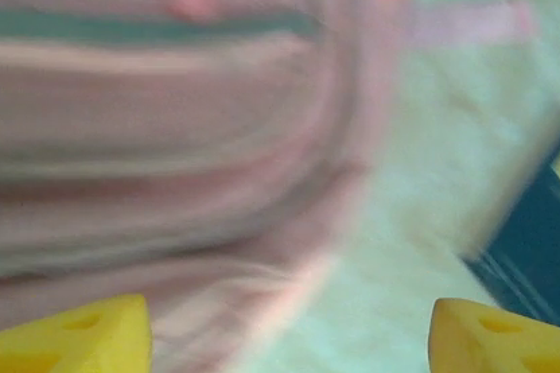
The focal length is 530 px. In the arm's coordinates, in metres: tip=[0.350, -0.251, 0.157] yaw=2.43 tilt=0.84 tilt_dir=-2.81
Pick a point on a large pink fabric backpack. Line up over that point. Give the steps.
Large pink fabric backpack: pixel (135, 14)
Going straight down, the gripper lands at: (165, 290)
Error right in the picture ≈ -0.017 m
Error up in the picture ≈ 0.090 m
Picture right, in the arm's axes = (cos(yaw), sin(yaw)) = (cos(2.43), sin(2.43)) = (-0.757, 0.653)
Picture up, in the arm's axes = (-sin(yaw), cos(yaw)) = (-0.653, -0.757)
Move = error right * picture right + error up * picture up = -0.017 * (-0.757, 0.653) + 0.090 * (-0.653, -0.757) = (-0.046, -0.079) m
Target = tip + move = (0.350, -0.251) + (-0.046, -0.079) = (0.304, -0.330) m
Distance to move = sqrt((-0.046)^2 + (-0.079)^2) = 0.091 m
Lined up before moving (within 0.02 m)? 0.091 >= 0.02, so no
